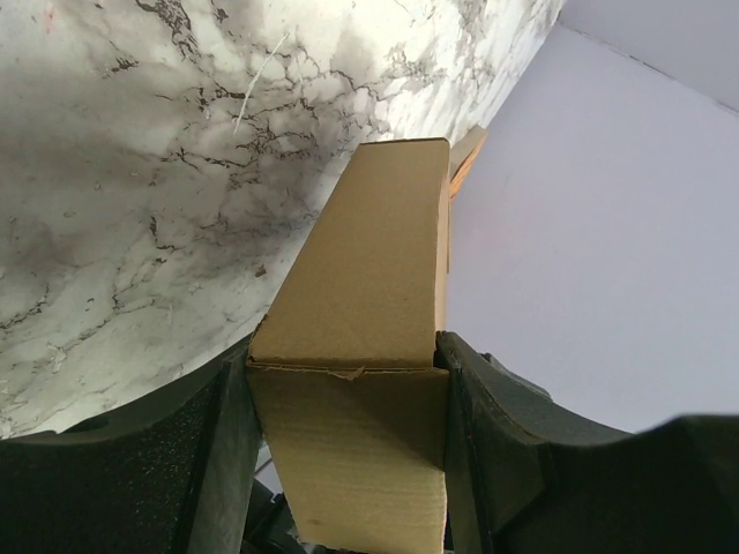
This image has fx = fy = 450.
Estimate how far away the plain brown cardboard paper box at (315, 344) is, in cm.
11.6
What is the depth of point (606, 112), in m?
0.720
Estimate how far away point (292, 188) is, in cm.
25.3
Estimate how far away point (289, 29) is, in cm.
16.9
